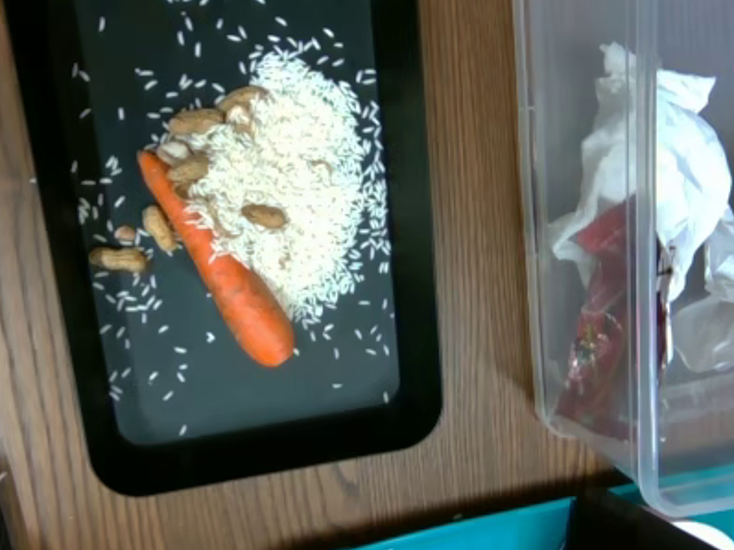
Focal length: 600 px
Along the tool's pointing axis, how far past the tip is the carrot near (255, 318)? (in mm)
204 mm
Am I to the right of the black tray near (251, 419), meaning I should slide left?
yes
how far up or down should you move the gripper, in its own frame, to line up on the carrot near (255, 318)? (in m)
0.074 m down
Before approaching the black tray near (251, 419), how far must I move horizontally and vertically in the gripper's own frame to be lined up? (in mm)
19 mm left, 142 mm down
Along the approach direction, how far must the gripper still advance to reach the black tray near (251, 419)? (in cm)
20.8 cm
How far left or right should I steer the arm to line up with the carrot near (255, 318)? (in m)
0.015 m left
